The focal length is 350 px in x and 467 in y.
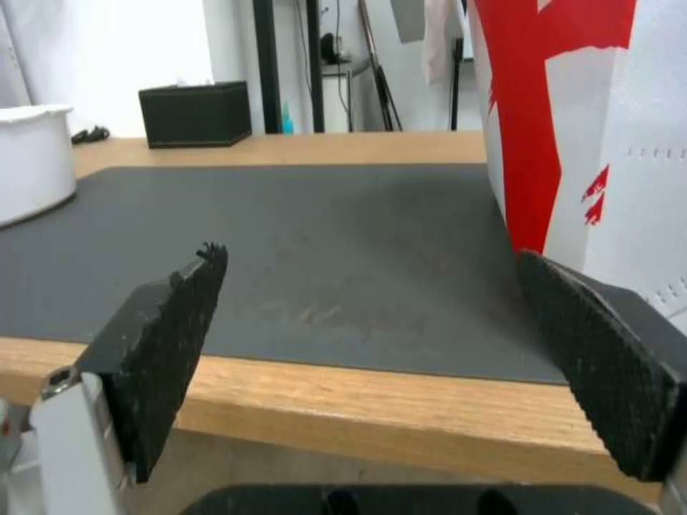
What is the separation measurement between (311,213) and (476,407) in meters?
0.27

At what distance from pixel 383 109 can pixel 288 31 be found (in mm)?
1476

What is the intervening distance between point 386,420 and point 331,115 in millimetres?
1785

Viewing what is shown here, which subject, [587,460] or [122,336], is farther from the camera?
[587,460]

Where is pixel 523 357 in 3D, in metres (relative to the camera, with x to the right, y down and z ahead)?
(0.116, 0.051, 0.223)

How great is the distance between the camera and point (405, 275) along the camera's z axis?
0.30 metres

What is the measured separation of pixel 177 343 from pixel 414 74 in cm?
297.0

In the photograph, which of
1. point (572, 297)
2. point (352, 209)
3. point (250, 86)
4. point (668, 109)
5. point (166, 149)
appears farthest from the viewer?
point (250, 86)

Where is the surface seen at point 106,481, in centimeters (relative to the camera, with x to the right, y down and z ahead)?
(-4.0, 2.9, 5.8)

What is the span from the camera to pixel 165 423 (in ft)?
0.28

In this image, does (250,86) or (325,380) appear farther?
(250,86)

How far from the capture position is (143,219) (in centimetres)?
43.4

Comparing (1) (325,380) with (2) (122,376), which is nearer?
(2) (122,376)

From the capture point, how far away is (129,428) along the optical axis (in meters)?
0.08

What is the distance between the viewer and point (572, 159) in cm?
18.9

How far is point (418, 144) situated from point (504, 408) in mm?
541

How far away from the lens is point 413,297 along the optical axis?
279mm

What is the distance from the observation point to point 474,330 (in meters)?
0.24

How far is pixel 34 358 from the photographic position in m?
0.24

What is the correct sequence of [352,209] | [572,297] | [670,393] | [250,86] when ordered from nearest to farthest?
1. [670,393]
2. [572,297]
3. [352,209]
4. [250,86]

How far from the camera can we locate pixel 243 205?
45.8 cm

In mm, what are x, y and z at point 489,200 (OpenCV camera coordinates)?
(179, -47, 426)

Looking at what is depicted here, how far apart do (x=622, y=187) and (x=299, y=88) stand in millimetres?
1485
